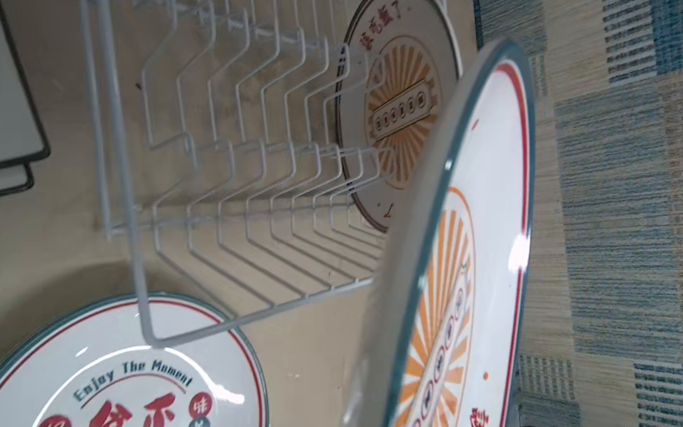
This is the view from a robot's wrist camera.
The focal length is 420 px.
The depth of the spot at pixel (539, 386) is 757 millimetres.
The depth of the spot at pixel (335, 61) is 474 millimetres.
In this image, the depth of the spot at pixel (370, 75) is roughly 420 millimetres.
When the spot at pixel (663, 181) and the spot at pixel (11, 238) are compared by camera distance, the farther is the spot at pixel (663, 181).
